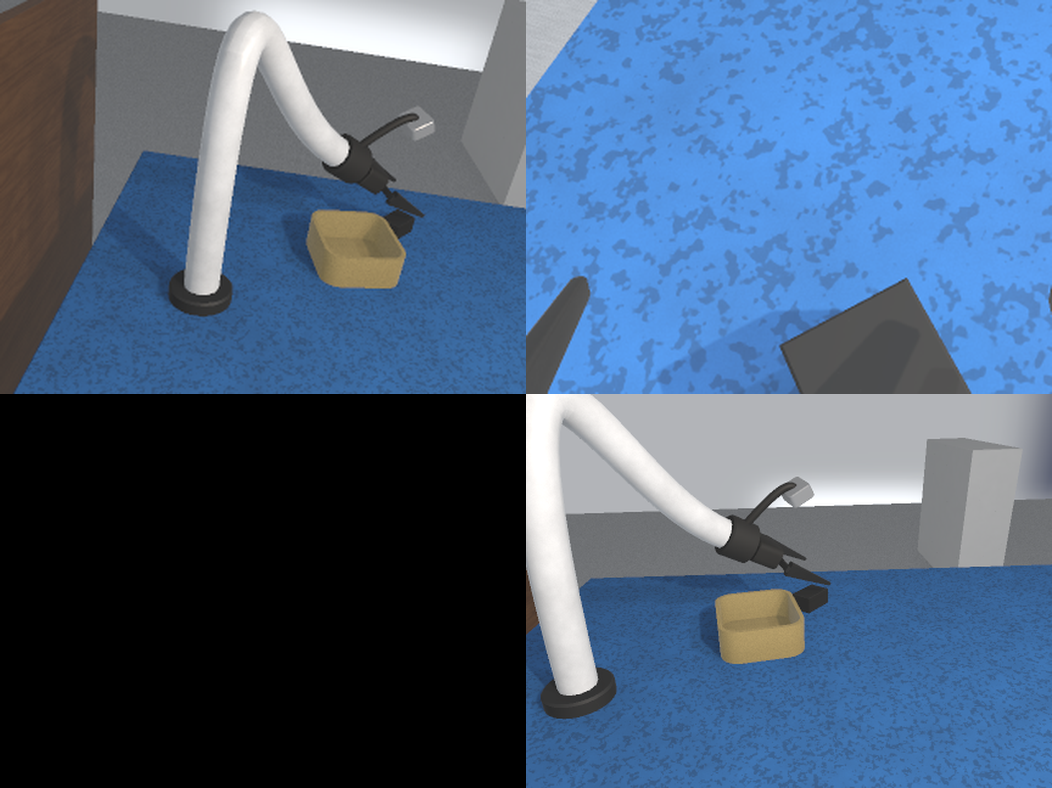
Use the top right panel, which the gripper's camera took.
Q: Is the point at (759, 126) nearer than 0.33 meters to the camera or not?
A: yes
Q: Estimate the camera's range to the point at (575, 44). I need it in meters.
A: Estimated at 0.291 meters.
